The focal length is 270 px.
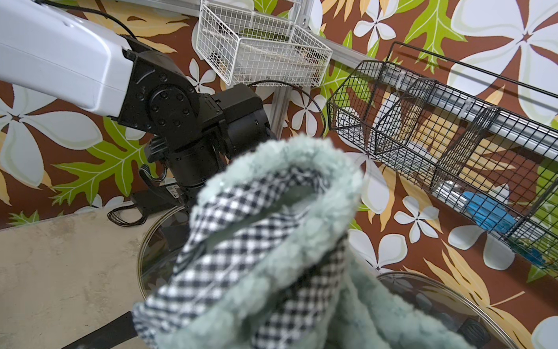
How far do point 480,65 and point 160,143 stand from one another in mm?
520

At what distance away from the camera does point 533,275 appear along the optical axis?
44.9 cm

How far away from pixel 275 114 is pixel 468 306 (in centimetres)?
65.9

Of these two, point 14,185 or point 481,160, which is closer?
point 481,160

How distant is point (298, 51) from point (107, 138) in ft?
1.623

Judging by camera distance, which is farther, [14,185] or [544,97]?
[14,185]

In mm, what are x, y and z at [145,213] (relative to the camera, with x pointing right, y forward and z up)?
(-304, 594, -84)

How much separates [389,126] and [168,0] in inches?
19.71

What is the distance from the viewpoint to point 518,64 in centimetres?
43.2

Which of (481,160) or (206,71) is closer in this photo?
(481,160)

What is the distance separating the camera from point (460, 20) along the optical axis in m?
0.481

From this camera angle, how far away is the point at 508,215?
0.377 meters

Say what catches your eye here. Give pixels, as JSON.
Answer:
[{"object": "pale teal cloth", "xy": [288, 268]}]

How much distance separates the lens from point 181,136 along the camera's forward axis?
258 millimetres

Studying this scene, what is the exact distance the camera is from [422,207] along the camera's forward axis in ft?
1.889

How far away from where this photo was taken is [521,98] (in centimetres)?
43.3

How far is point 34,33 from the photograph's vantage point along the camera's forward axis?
18.0 cm

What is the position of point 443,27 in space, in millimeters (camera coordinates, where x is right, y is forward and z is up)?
(295, 502, 244)
